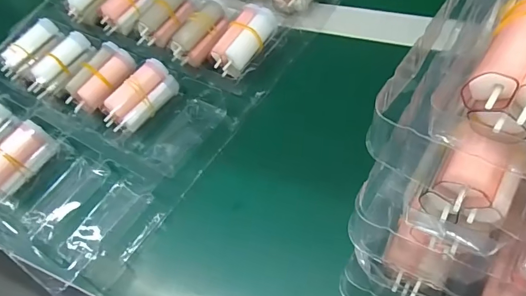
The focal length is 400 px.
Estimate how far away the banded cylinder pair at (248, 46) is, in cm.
34.9
